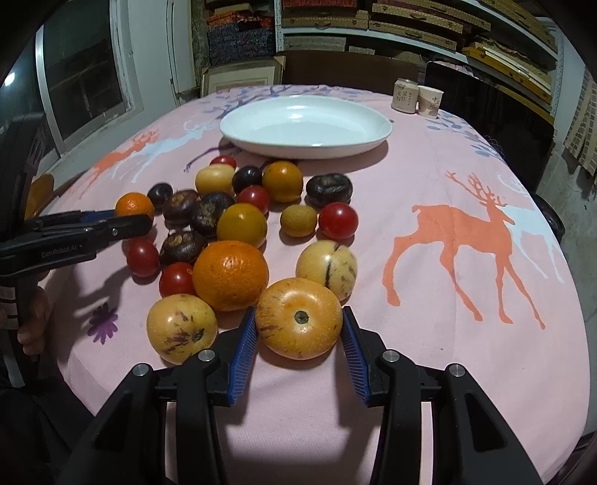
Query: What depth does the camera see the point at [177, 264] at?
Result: Approximately 14 cm
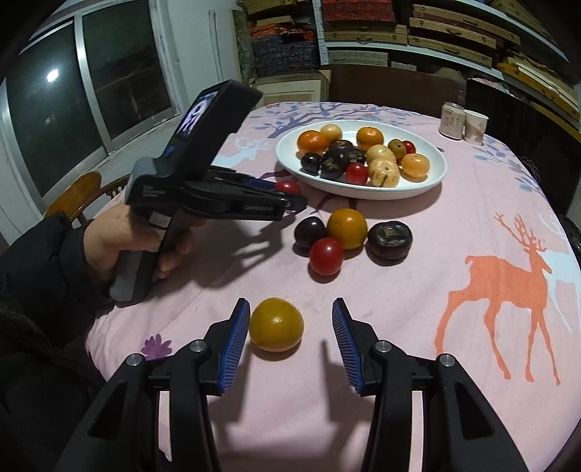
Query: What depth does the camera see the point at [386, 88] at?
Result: Approximately 102 cm
